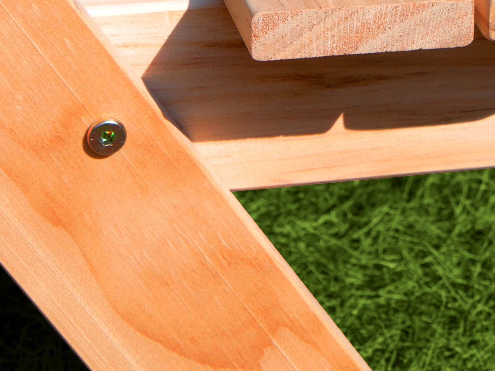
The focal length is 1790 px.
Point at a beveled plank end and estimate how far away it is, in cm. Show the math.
Pixel: (360, 29)
Edges: (251, 37), (473, 22)
Apparent size = √((473 - 251)² + (37 - 22)²) = 223 px
Actual size ≈ 9.0 cm
Depth = focal length × actual size / apparent size = 1790 × 9.0 / 223 = 72.2 cm
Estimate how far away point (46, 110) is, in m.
0.743
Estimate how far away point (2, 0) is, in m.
0.736
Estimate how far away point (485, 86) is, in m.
0.770
